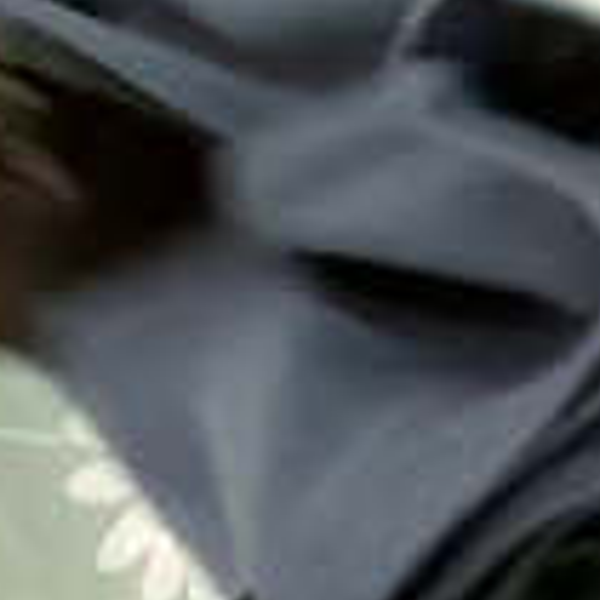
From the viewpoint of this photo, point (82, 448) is 45 centimeters away.
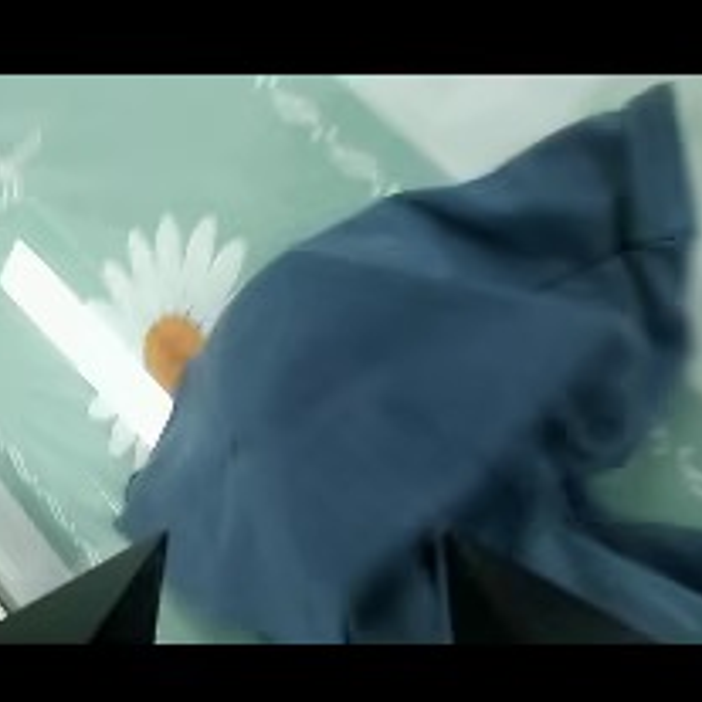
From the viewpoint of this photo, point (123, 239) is 37 centimeters away.
